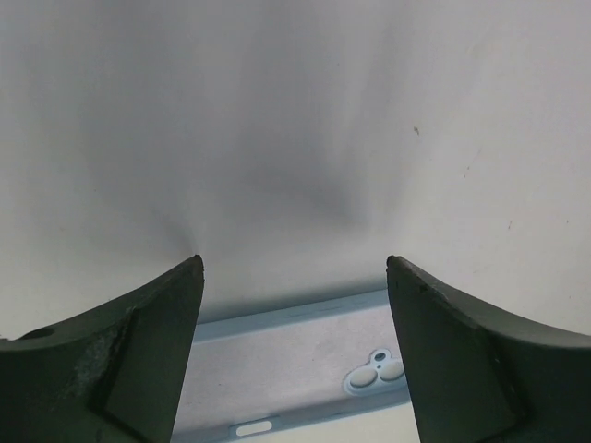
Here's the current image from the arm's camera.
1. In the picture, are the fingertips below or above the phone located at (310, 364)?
above
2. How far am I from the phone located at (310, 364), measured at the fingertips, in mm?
68
